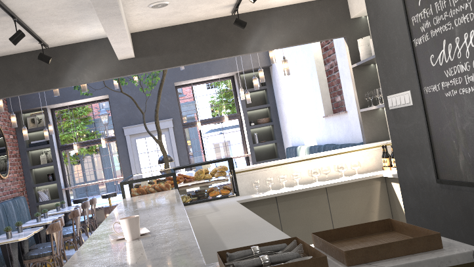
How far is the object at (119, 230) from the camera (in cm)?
259.0
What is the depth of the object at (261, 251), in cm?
157.1
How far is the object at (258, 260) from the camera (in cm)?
154.0
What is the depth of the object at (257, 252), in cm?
157.1
